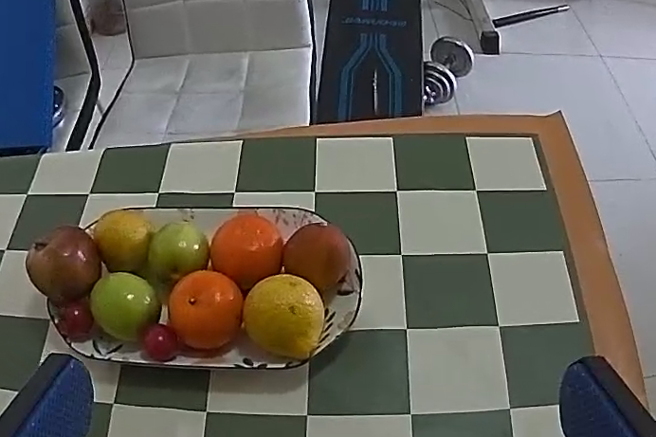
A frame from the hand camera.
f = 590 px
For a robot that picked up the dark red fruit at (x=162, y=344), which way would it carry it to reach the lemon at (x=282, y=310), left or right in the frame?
Right.
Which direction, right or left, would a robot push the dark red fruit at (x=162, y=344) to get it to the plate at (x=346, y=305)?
Right.
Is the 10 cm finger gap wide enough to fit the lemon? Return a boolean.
True
